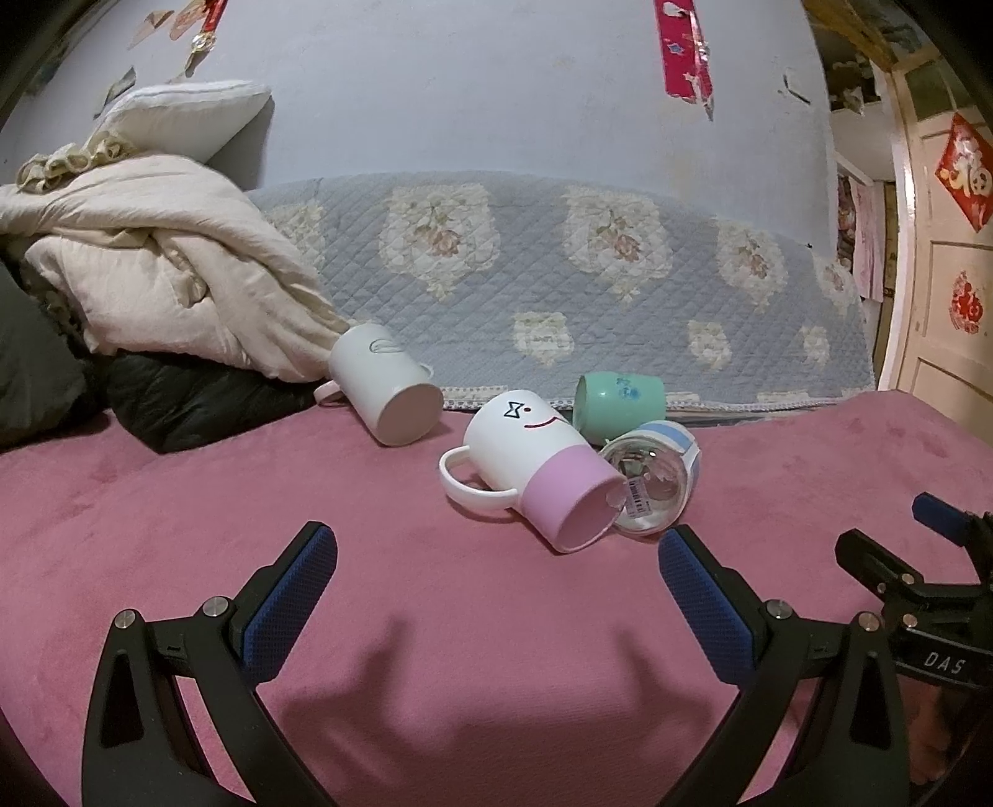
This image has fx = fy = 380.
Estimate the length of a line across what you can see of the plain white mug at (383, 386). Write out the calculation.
Real size ≈ 7.6 cm
Edges: (363, 420), (405, 352)
Size in pixels = √((405 − 363)² + (420 − 352)²) = 80 px
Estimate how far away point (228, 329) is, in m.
0.326
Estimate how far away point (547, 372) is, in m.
0.543
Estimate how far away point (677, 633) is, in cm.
17.1
